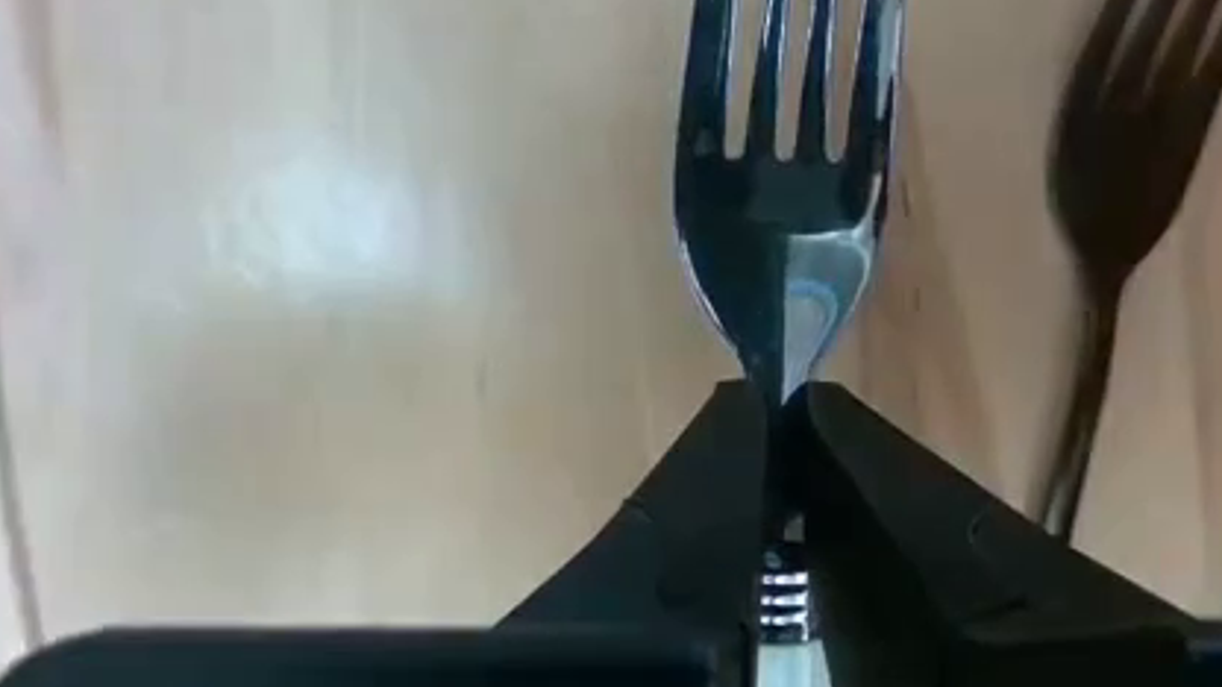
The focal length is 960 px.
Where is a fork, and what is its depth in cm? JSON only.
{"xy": [1155, 66], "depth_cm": 14.6}
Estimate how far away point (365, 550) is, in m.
0.135
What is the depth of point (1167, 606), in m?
0.062
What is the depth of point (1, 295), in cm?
12.7
